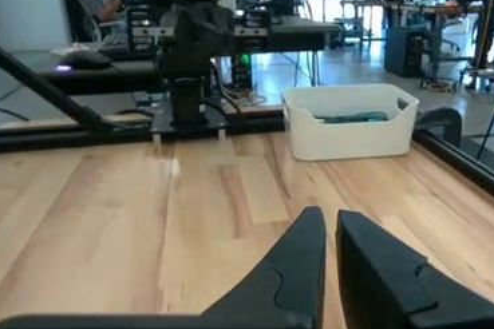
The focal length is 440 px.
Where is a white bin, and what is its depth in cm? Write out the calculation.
Location: (359, 139)
Edges: (287, 125), (415, 118)
Size in the image = √((415 - 287)² + (125 - 118)²) = 128 px
Real size ≈ 18.9 cm
Distance = focal length · real size / size in the image = 440 · 18.9 / 128 = 65.0 cm
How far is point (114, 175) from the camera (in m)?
0.598
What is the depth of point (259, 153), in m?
0.669
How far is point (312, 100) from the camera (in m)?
0.731
